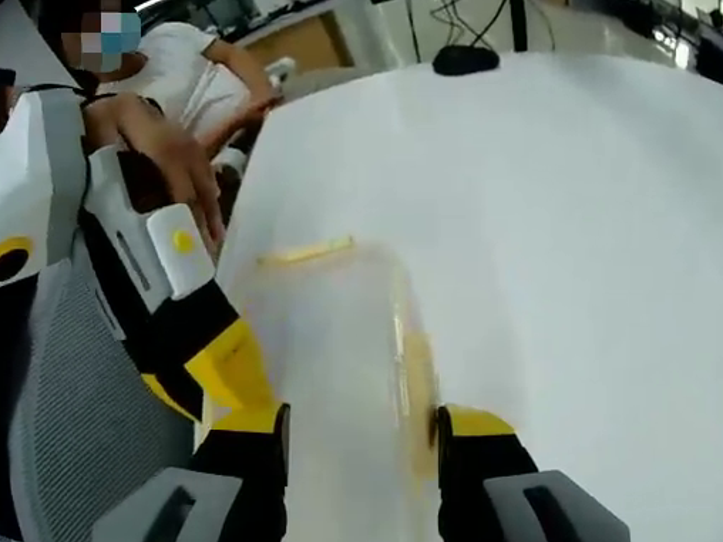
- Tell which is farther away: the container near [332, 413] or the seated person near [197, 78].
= seated person
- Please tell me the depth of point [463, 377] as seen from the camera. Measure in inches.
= 6.8
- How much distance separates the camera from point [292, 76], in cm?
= 84.7
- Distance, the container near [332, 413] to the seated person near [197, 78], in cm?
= 84.0
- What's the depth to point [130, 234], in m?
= 0.081
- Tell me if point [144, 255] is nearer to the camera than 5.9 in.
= yes
